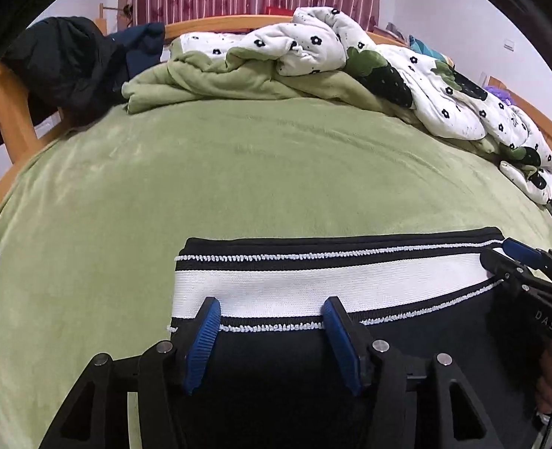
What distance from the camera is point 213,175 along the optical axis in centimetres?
25.4

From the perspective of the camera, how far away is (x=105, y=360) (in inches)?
2.20

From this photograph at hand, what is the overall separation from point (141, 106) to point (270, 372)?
0.620 meters

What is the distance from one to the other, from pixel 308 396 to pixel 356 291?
0.213 feet

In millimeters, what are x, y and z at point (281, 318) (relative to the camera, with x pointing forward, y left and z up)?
(113, -3, -49)

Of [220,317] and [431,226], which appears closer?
[220,317]

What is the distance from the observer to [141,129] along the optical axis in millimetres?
376

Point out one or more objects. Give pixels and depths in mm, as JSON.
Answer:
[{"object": "green blanket", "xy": [238, 179], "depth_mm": 250}, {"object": "white-striped waistband", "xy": [331, 280], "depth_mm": 126}]

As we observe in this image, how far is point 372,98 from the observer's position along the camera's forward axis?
482 mm

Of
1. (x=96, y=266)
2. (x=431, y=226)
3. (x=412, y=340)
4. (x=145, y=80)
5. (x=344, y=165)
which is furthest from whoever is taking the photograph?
(x=145, y=80)

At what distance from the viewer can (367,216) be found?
0.221m

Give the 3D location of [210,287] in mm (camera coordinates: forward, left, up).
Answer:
(118, 36, -34)

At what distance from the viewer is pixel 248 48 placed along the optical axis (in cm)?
39.6

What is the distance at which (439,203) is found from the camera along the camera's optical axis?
0.833 ft

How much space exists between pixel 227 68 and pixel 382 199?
17.65 inches

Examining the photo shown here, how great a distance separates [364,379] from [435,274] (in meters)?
0.114

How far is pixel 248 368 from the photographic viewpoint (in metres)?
0.098

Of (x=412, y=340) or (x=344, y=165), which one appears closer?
(x=412, y=340)
